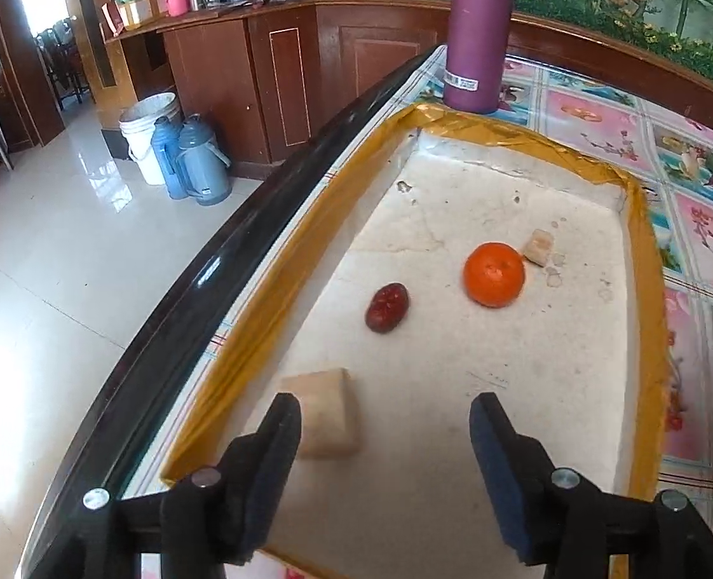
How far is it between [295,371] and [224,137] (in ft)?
5.003

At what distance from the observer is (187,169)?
1397 mm

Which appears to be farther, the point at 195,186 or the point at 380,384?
the point at 195,186

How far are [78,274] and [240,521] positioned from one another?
1727 millimetres

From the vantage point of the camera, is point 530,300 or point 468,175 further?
point 468,175

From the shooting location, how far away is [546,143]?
9.90 inches

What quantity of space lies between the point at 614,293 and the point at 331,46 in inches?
52.05

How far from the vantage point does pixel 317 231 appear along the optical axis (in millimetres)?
203

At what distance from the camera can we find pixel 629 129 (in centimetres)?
35.8

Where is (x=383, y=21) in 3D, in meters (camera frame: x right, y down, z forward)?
(0.072, -0.871, 1.053)

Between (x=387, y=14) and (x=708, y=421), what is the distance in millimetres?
1307

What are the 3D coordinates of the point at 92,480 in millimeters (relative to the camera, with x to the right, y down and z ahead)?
(-142, 98, 153)

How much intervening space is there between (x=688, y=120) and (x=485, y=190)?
41.6 cm

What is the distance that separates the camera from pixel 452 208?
261mm

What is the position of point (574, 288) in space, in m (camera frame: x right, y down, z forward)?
(0.134, -0.001, 0.215)

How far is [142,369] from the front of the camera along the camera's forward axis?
19.7 centimetres

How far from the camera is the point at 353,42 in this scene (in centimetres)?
114.8

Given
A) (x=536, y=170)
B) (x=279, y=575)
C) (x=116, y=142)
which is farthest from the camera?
(x=116, y=142)

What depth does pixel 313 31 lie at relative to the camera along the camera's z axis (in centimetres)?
114.3

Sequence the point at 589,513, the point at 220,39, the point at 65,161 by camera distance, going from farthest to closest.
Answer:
1. the point at 65,161
2. the point at 220,39
3. the point at 589,513

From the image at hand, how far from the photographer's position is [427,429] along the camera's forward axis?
6.71 inches

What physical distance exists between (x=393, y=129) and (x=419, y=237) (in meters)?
0.079
